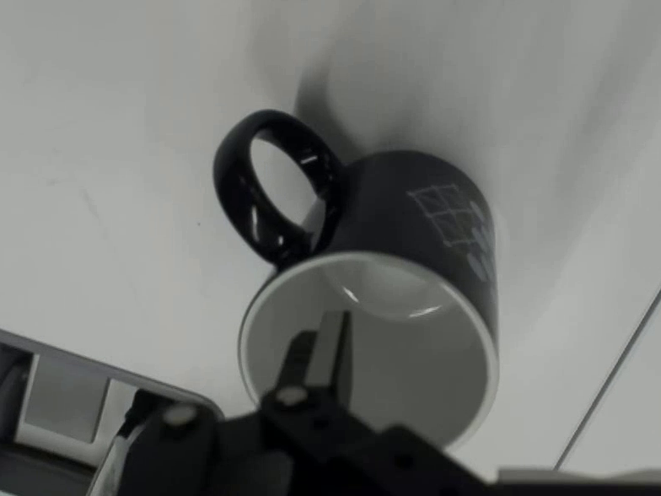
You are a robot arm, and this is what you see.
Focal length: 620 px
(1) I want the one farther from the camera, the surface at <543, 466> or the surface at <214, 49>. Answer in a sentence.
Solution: For the surface at <543, 466> versus the surface at <214, 49>, the deeper object is the surface at <543, 466>.
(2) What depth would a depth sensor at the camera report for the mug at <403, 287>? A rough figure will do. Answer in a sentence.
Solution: From where the picture was taken, the mug at <403, 287> is about 12 inches away.
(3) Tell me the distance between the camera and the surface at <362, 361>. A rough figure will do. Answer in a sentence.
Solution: In camera coordinates, the surface at <362, 361> has a depth of 11 inches.
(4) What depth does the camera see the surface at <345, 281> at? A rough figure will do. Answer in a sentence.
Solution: The distance from the camera to the surface at <345, 281> is 12 inches.
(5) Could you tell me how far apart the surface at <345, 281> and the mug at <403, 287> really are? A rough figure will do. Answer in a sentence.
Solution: The straight-line distance between the surface at <345, 281> and the mug at <403, 287> is 1 inch.
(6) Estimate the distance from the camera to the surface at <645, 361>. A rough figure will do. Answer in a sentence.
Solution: The camera sees the surface at <645, 361> at a depth of 11 inches.
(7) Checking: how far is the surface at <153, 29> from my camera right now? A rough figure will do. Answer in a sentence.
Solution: The camera sees the surface at <153, 29> at a depth of 11 inches.
